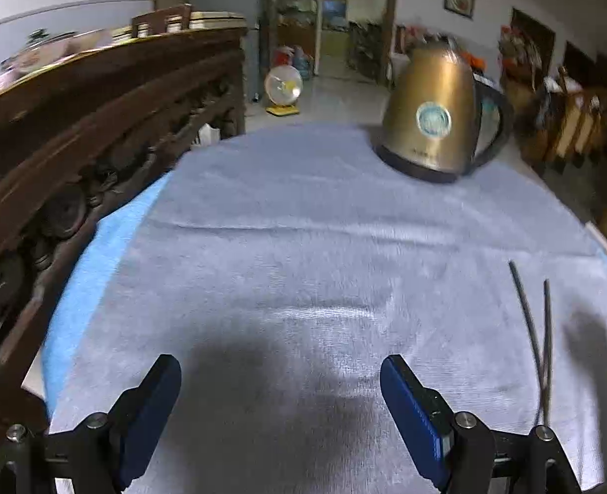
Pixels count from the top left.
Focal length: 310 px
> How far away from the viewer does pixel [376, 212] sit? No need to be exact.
Looks like 37 centimetres.
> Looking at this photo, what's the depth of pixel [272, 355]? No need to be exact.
Somewhere near 22 centimetres.
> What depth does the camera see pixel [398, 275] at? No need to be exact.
I'd estimate 29 centimetres.
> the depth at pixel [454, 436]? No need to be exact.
Maybe 6 centimetres.
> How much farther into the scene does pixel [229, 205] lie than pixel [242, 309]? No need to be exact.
By about 11 centimetres.
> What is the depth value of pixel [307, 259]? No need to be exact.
Estimated at 30 centimetres.
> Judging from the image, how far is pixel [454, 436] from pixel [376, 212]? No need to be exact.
They're about 32 centimetres apart.
